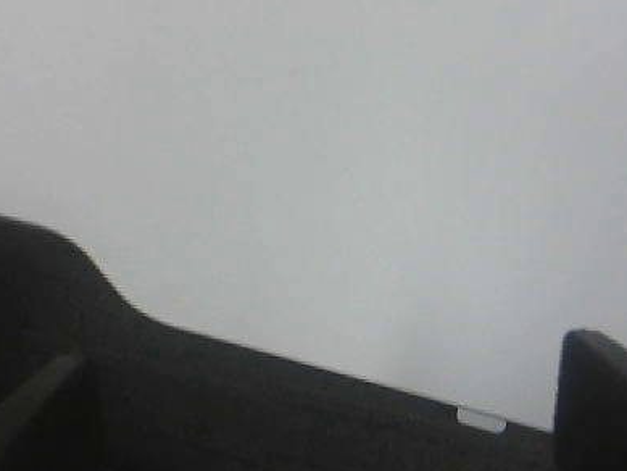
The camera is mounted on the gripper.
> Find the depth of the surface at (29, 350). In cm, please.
Roughly 32.4 cm
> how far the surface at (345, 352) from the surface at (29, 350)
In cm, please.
Roughly 12.5 cm
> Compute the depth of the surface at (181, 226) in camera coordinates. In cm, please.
Roughly 32.8 cm
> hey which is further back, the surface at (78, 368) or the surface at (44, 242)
The surface at (44, 242)
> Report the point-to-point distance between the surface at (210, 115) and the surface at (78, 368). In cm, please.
Roughly 23.6 cm
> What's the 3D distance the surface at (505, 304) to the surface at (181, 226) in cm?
Roughly 13.3 cm
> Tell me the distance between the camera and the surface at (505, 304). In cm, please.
Roughly 32.0 cm
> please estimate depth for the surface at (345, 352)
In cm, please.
Roughly 31.7 cm
